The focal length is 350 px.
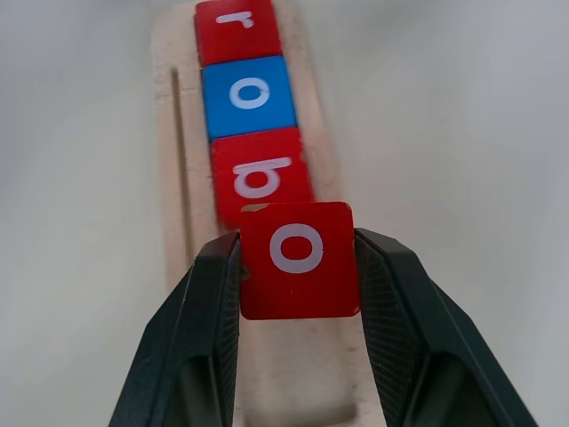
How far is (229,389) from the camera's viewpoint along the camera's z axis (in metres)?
0.072

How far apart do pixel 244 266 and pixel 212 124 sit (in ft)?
0.201

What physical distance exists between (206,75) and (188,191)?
0.047 metres

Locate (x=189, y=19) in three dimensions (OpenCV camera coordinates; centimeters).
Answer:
(-3.9, -8.5, 15.6)

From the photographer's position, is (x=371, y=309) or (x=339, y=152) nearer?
(x=371, y=309)

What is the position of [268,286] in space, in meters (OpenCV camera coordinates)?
(-0.003, 0.020, 0.094)

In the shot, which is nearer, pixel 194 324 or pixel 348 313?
pixel 194 324

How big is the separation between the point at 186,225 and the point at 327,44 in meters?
0.093

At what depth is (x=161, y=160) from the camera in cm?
13.4

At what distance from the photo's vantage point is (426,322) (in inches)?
2.40

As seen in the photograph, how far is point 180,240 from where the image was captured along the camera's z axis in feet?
0.405

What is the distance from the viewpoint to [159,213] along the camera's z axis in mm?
128

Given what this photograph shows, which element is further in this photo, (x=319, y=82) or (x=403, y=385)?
(x=319, y=82)

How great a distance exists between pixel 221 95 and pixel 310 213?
6.5 cm

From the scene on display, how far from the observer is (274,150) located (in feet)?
0.408

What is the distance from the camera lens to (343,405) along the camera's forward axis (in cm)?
10.4

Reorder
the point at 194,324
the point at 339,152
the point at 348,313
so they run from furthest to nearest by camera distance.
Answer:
the point at 339,152 > the point at 348,313 > the point at 194,324

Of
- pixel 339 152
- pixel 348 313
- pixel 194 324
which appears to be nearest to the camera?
pixel 194 324

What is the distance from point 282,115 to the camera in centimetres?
12.9

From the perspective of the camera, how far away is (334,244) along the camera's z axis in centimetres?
9.6

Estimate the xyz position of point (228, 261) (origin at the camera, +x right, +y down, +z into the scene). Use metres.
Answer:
(-0.011, 0.011, 0.078)

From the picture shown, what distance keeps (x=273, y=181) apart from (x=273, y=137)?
0.017 meters
